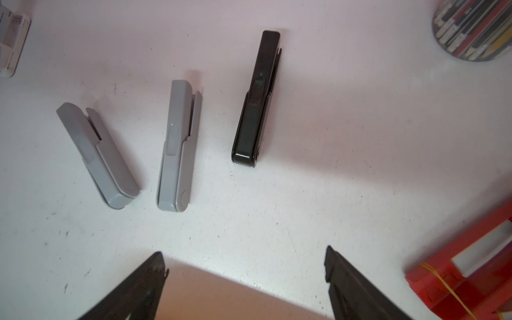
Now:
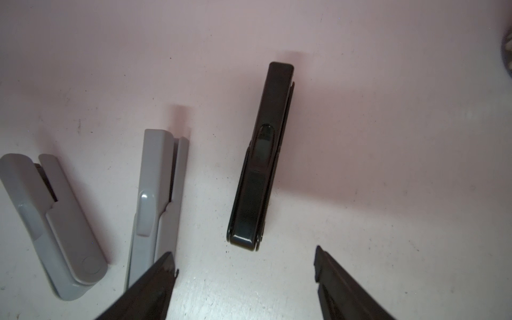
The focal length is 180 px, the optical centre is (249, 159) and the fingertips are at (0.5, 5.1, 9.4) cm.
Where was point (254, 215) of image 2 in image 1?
[251, 136]
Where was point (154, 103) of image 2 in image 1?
[175, 69]
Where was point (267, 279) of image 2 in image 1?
[261, 193]
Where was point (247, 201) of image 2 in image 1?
[246, 126]
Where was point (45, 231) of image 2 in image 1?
[96, 157]
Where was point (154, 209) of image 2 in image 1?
[179, 135]
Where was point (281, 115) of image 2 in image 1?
[271, 66]
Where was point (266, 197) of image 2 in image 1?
[260, 125]
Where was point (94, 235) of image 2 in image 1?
[128, 168]
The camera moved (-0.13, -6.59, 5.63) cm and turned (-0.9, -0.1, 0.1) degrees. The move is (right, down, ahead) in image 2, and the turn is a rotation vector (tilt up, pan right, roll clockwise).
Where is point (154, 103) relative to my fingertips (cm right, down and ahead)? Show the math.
In image 1: (175, 69)
Lens distortion: small, but non-square pixels can throw off triangulation
Depth ≈ 19.6 cm
Right of the camera ≈ -10.4 cm
Down from the camera ≈ -5.7 cm
Offset = (right, down, depth) - fingertips = (-10.4, -5.7, 19.6) - (0.5, 5.1, 9.4) = (-10.9, -10.8, 10.2) cm
Between the fingers? no
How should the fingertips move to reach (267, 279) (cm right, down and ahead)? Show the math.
In image 1: (261, 193)
Lens distortion: small
Without the rotation = (261, 193) rotated by (0.9, 0.1, -0.1) degrees = (261, 190)
Parallax in y = 190 - 279 = -89 px
Pixels from centre = 190 - 159 = 31 px
Depth = (focal length · move down - pixels from centre · move ahead) / parallax = (180 · (-6.59) - 31 · 5.63) / (-89) = (-1186.2 - 174.53) / (-89) = -1360.73 / (-89) = 15.3 cm
Right of the camera ≈ 1.6 cm
Down from the camera ≈ 9.5 cm
Offset = (right, down, depth) - fingertips = (1.6, 9.5, 15.3) - (0.5, 5.1, 9.4) = (1.1, 4.4, 5.9) cm
Between the fingers? no
